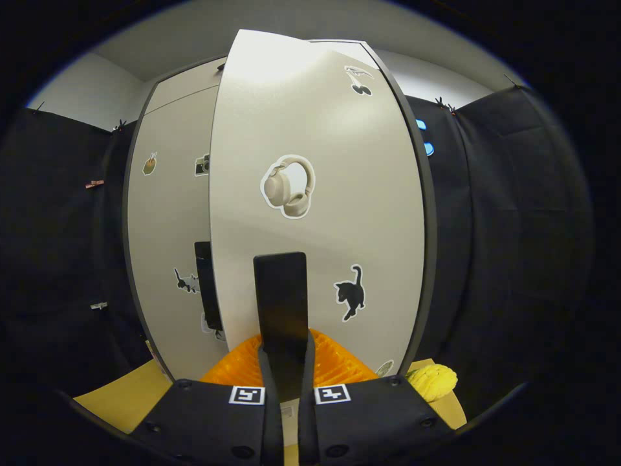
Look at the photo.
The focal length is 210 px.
Question: What's the z-distance of the spot at (359,268) from the camera in millimeters?
Answer: 175 millimeters

Question: Determine the distance from the spot at (359,268) to the spot at (299,303). (Unit: millimeters)
Answer: 73 millimeters

Question: Which sits further from the lens, the spot at (228,278) or the spot at (366,137)?
Answer: the spot at (366,137)

Question: What's the camera depth reading for the spot at (341,91) in millimeters?
Answer: 172 millimeters

Question: How much distance lies between the spot at (228,278) and the spot at (366,137), point to point in millimeters?
Answer: 186 millimeters

Question: Could you estimate how far the spot at (342,308) is from the camera in millimeters?
Answer: 168 millimeters

